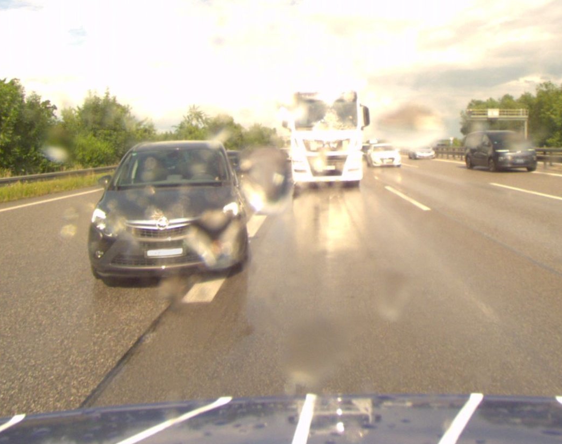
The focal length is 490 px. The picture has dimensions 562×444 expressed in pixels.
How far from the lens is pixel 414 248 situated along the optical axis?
7.53 m

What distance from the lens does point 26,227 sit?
1156 cm

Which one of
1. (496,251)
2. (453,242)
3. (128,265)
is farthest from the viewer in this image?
(453,242)

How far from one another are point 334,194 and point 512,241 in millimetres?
8643

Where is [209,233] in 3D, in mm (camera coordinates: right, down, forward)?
(-733, 102, 5383)

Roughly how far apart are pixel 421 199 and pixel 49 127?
2083 cm

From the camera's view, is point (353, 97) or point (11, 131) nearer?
point (353, 97)

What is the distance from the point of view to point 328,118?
18.3 m

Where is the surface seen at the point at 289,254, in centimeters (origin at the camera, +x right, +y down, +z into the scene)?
(18, 46, 764)

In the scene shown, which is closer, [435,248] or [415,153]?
[435,248]

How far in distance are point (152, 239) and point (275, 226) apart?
499 centimetres

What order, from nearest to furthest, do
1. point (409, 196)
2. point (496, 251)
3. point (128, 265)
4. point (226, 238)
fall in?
point (128, 265) < point (226, 238) < point (496, 251) < point (409, 196)

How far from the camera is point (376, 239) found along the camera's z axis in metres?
8.25

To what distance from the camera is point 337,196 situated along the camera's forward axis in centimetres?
1654

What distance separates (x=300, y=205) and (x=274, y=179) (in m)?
6.29

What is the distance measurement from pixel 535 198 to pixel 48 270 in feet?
37.1

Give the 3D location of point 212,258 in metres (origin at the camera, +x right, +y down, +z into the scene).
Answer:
(-0.69, 0.36, 5.32)

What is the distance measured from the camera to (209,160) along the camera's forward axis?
696 centimetres

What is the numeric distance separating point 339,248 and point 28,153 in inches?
842

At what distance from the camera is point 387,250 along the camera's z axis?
7510mm

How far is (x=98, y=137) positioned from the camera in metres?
33.0

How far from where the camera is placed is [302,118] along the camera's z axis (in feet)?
56.5

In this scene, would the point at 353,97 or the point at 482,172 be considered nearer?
the point at 353,97
